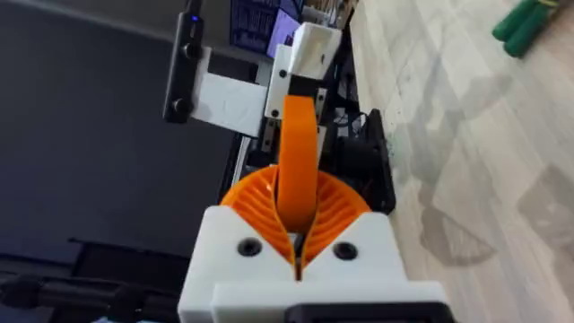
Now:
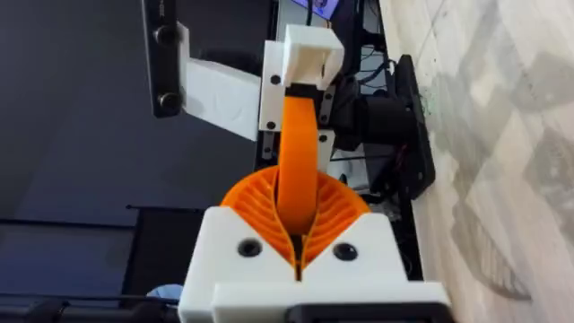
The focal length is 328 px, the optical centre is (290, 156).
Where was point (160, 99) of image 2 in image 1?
[175, 103]
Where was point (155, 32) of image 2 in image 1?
[184, 47]
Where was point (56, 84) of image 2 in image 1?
[19, 104]
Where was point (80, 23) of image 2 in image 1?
[60, 51]
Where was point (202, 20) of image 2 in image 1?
hidden
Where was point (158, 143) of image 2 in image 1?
[116, 177]
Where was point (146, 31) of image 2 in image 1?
[176, 46]
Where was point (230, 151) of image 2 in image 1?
[190, 195]
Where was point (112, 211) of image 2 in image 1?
[49, 243]
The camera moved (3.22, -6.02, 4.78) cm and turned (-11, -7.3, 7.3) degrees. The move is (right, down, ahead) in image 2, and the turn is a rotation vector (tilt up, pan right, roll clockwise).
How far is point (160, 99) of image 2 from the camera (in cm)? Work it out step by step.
Match in image 1: (175, 103)
Lens distortion: small
Corrected for the turn = (175, 103) rotated by (11, 7.3, -7.3) degrees = (206, 52)
Disparity in y = 52 - 99 = -47 px
Pixels from centre = 52 - 156 = -104 px
Depth = (focal length × move down - pixels from centre × move ahead) / disparity = (328 × (-6.02) - (-104) × 4.78) / (-47) = (-1974.56 - (-497.12)) / (-47) = -1477.44 / (-47) = 31.4 cm
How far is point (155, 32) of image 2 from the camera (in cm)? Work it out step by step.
Match in image 1: (184, 47)
Lens distortion: small
Corrected for the turn = (184, 47) rotated by (11, 7.3, -7.3) degrees = (204, -10)
Disparity in x = 204 - 155 = 49 px
Pixels from centre = 204 - 290 = -86 px
Depth = (focal length × move right - pixels from centre × move ahead) / disparity = (328 × 3.22 - (-86) × 4.78) / 49 = (1056.16 - (-411.08)) / 49 = 1467.24 / 49 = 29.9 cm
